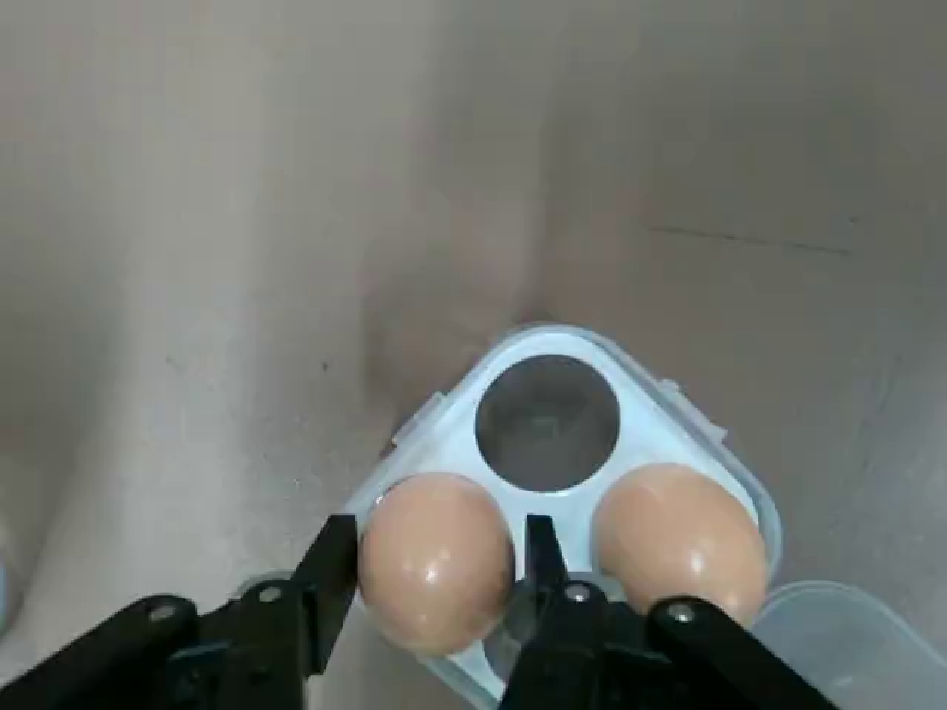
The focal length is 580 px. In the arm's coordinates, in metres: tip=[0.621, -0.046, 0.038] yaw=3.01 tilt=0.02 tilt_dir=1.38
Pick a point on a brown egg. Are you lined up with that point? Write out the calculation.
Brown egg: pixel (434, 559)
Where the gripper would land: (445, 549)
Gap right in the picture ≈ 0.000 m
Gap up in the picture ≈ 0.010 m
Picture right, in the arm's axes = (cos(yaw), sin(yaw)) = (cos(3.01), sin(3.01)) = (-0.991, 0.131)
Picture up, in the arm's axes = (-sin(yaw), cos(yaw)) = (-0.131, -0.991)
Move = gap right × picture right + gap up × picture up = 0.000 × (-0.991, 0.131) + 0.010 × (-0.131, -0.991) = (-0.001, -0.010) m
Goal = tip + move = (0.621, -0.046) + (-0.001, -0.010) = (0.620, -0.056) m
Length of the move = √((-0.001)² + (-0.010)²) = 0.010 m
Lined up (within 0.02 m)? 0.010 < 0.02, so yes
